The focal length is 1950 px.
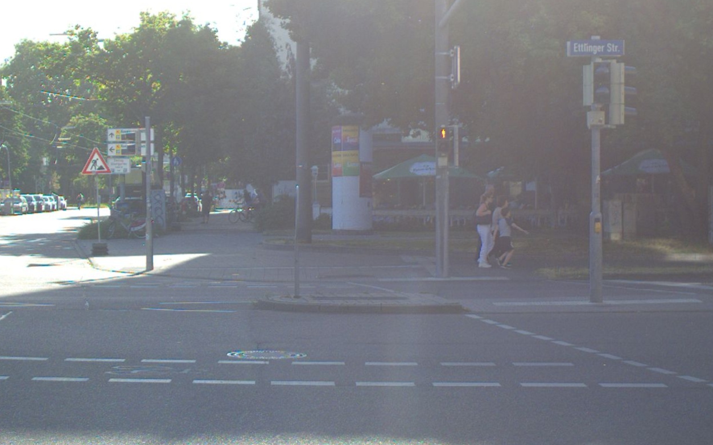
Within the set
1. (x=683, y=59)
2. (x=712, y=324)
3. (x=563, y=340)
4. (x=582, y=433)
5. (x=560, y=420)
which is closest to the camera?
(x=582, y=433)

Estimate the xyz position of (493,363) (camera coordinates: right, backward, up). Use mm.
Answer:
(1293, -18430, -1321)

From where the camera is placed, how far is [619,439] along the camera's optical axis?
43.3ft

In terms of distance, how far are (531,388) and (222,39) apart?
60.2 meters

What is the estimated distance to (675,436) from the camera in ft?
43.6

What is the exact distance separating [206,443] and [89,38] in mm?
67157

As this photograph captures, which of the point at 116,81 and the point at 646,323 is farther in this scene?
the point at 116,81

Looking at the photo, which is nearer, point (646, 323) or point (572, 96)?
point (646, 323)

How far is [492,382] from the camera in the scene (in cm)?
1682

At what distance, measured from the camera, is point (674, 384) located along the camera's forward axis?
16754 millimetres

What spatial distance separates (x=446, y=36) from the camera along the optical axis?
4544 cm

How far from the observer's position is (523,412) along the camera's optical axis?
48.0 feet

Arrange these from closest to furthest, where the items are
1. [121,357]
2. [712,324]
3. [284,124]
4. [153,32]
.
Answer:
1. [121,357]
2. [712,324]
3. [284,124]
4. [153,32]

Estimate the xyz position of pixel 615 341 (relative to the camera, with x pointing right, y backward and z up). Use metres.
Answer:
(2.73, -20.73, -1.25)

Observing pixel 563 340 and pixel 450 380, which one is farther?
pixel 563 340

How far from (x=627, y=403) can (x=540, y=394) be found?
33.0 inches

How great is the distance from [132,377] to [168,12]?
209 feet

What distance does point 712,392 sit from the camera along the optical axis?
1618cm

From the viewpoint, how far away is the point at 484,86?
1967 inches

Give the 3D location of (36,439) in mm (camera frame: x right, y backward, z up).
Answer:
(-2078, -12582, -1397)

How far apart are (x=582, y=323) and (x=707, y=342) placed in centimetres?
261

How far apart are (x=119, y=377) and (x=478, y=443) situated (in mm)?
4938

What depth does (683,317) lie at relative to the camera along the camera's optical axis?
77.4 ft
